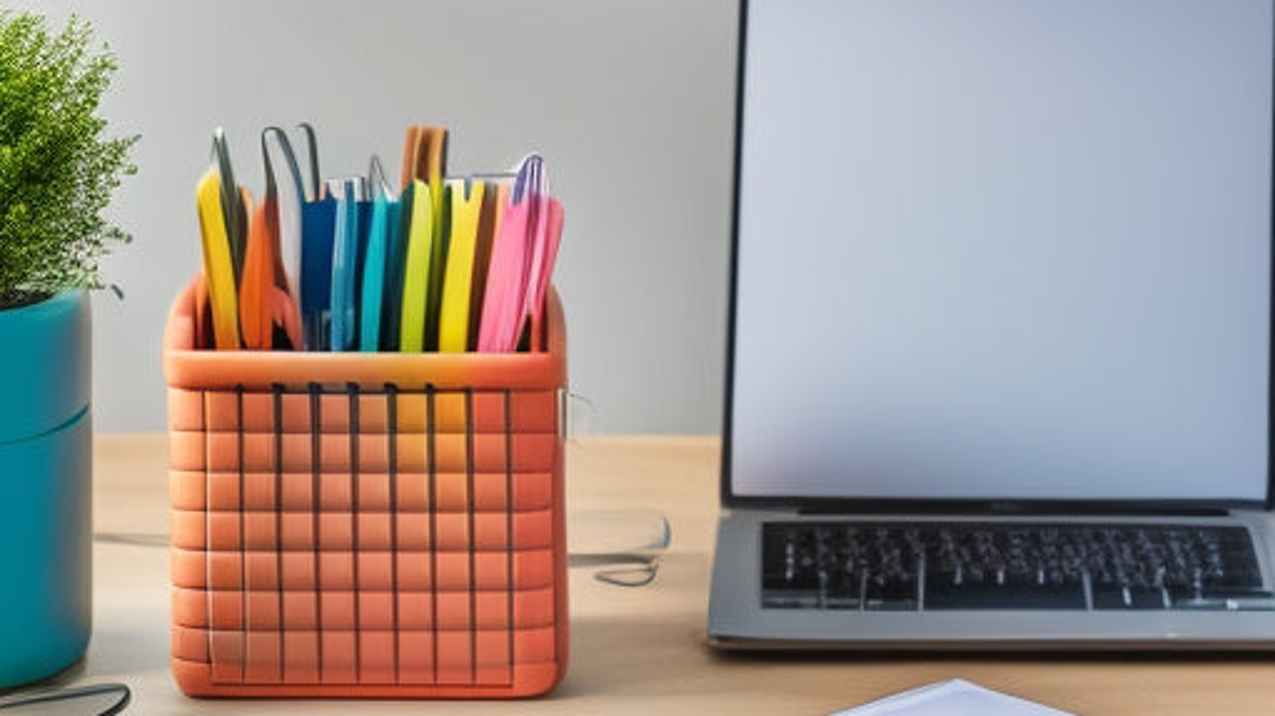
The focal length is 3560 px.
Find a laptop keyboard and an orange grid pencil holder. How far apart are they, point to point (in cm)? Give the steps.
Laptop keyboard: at (1014, 567), depth ~ 168.3 cm
Orange grid pencil holder: at (365, 520), depth ~ 154.6 cm
Offset in the image plane ~ 29.5 cm
Depth offset = 168.3 - 154.6 = 13.7 cm
Distance = sqrt(offset in the image plane**2 + depth offset**2) = sqrt(29.5**2 + 13.7**2) = 32.5 cm
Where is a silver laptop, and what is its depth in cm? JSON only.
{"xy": [1009, 308], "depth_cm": 181.5}
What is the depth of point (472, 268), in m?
1.573
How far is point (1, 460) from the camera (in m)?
1.546
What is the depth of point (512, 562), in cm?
154.8
